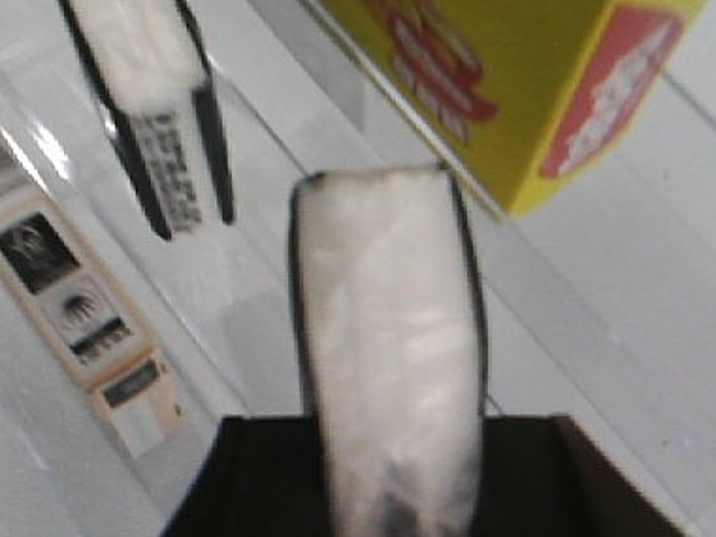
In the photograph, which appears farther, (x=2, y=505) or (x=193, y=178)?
(x=2, y=505)

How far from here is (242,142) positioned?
37.9 cm

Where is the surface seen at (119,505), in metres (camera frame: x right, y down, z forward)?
(-0.081, 0.081, 0.324)

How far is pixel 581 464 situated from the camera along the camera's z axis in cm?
10.0

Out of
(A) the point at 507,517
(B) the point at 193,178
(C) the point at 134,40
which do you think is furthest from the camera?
(B) the point at 193,178

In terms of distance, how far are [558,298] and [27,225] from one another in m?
0.204

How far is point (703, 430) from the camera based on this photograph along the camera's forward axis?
13.91 inches

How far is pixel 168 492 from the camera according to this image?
1.072 feet

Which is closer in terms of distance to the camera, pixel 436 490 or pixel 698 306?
pixel 436 490

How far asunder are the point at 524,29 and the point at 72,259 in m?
0.155

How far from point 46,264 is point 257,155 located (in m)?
0.133

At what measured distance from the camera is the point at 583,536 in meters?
0.091

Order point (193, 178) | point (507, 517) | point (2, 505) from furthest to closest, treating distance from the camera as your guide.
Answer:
point (2, 505), point (193, 178), point (507, 517)

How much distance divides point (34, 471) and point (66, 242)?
10.4cm

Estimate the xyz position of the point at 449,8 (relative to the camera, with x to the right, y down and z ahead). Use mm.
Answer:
(17, -49, 172)

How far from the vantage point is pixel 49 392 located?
0.335 m

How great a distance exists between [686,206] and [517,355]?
0.340 ft

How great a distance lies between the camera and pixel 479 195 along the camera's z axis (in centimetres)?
21.3

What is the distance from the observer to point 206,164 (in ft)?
0.808

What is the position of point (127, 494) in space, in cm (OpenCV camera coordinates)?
(-7.9, 7.8, 32.5)

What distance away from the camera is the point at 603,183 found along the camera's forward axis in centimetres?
39.2

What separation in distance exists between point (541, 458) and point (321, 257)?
0.110ft
